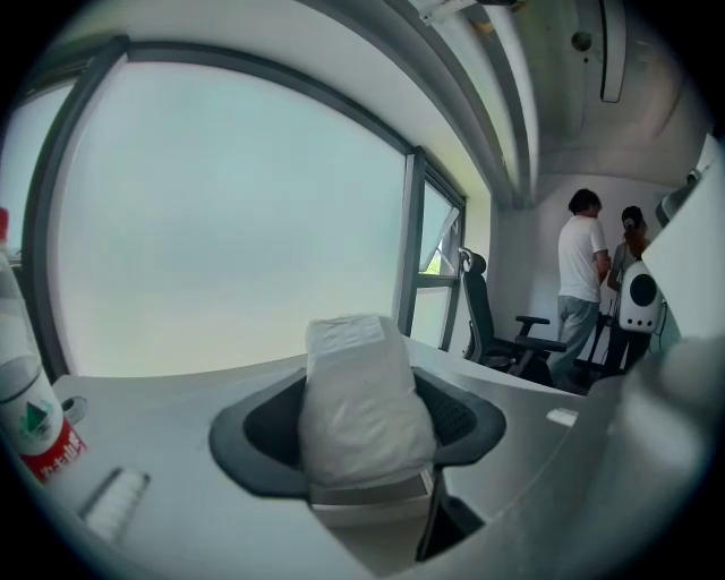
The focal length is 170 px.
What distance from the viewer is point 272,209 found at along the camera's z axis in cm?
54.2

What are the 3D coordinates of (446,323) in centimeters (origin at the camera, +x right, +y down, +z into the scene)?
(92.3, 39.0, 173.8)

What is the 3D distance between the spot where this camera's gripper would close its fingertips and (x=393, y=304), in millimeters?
995

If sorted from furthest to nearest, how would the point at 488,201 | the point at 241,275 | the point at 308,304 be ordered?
the point at 488,201 → the point at 308,304 → the point at 241,275

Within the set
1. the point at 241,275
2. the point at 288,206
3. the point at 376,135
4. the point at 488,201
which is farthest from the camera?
the point at 488,201

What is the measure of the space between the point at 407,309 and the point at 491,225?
4.286ft

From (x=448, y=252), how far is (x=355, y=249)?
1.286 meters

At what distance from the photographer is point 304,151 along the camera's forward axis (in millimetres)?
568

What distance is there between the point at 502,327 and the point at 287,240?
9.443 ft

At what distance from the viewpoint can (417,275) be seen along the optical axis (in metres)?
1.037

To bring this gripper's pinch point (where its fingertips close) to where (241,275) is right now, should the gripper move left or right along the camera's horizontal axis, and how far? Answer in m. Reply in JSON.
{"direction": "left", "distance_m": 0.419}

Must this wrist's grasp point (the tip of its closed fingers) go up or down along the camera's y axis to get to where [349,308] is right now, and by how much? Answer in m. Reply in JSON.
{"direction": "down", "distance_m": 0.052}

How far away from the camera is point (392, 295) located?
1077 millimetres

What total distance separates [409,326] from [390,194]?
0.833m

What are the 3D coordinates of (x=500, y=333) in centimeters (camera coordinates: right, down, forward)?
(204.9, 68.3, 209.6)

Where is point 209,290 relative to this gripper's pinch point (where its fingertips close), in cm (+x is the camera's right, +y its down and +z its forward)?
(-50.4, -4.5, 33.3)

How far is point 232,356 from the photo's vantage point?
512mm

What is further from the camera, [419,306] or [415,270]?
[419,306]

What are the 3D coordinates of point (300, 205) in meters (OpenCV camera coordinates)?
(-0.242, -0.323, 0.609)

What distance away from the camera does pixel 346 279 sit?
32.14 inches

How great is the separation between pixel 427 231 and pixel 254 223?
1.419m

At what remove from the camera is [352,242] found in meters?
0.809

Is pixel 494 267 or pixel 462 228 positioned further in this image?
pixel 494 267

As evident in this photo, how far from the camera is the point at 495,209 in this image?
164.7cm

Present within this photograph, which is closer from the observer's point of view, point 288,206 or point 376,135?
point 288,206

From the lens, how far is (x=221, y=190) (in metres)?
0.415

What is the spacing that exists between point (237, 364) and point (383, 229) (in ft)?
3.110
